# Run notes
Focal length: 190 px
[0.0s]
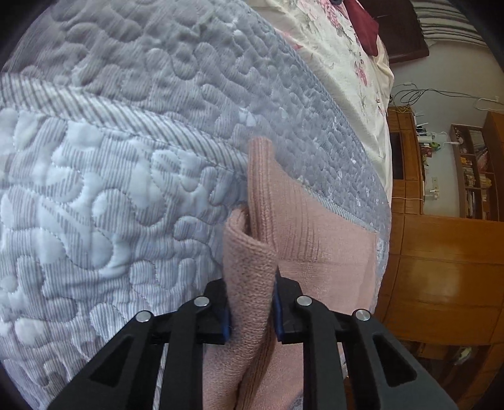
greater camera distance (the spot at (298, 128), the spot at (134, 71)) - the spot at (298, 128)
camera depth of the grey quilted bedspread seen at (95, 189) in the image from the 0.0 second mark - 6.5 cm
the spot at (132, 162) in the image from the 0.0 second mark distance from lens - 7.9 cm
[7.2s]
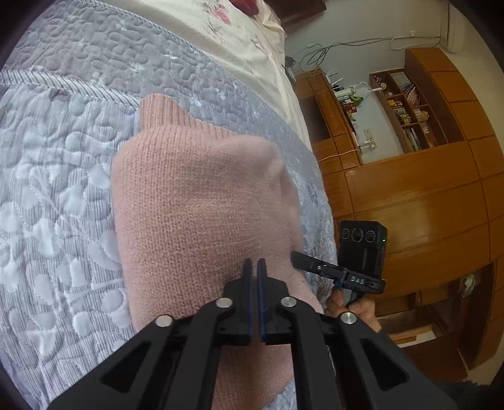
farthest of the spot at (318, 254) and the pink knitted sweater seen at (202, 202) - the spot at (318, 254)
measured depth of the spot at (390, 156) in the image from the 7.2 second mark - 171.8 cm
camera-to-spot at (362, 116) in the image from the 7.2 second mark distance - 188.8 cm
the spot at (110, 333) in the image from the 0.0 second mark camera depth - 7.0 cm
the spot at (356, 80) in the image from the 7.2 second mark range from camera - 172.1 cm
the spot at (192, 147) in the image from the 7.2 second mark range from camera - 12.7 cm
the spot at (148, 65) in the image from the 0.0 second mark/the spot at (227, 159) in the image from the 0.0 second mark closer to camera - the spot at (148, 65) in the image from the 0.0 second mark
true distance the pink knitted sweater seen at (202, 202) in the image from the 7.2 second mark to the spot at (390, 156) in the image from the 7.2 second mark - 236.6 cm
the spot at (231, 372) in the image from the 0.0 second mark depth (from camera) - 7.3 cm
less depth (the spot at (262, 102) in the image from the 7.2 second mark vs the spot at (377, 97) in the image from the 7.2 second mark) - the spot at (262, 102) in the image from the 7.2 second mark
